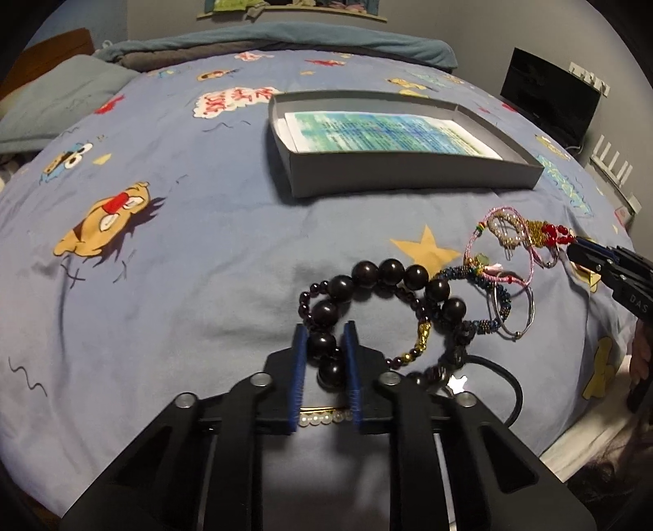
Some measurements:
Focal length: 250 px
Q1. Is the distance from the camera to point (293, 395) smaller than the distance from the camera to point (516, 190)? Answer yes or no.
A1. Yes.

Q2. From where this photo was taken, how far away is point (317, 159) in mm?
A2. 150

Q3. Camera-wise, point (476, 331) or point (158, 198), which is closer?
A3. point (476, 331)

